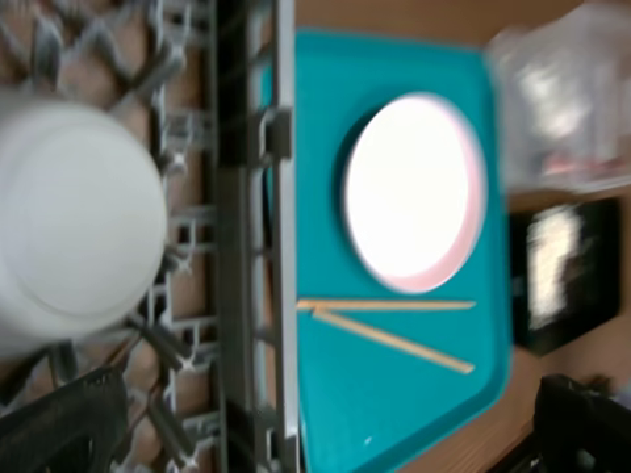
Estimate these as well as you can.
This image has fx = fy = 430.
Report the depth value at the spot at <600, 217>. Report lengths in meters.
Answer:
0.65 m
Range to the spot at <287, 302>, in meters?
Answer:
0.24 m
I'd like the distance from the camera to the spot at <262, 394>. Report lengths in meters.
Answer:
0.29 m
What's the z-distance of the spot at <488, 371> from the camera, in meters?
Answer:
0.52 m
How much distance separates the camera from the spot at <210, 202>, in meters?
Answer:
0.30 m
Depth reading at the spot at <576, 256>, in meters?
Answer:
0.62 m
